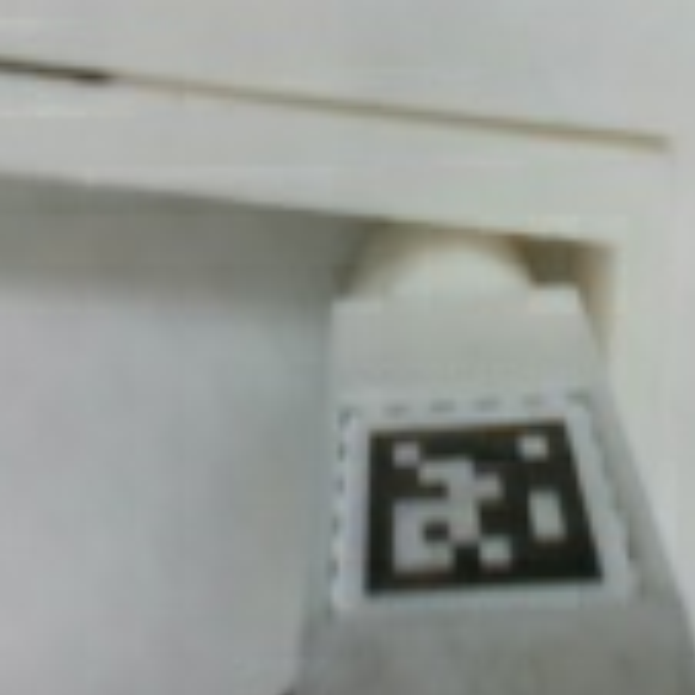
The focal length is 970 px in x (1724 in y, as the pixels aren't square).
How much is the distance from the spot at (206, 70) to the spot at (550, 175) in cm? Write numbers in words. four centimetres
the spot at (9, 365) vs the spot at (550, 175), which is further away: the spot at (9, 365)
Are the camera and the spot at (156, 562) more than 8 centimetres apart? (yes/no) yes
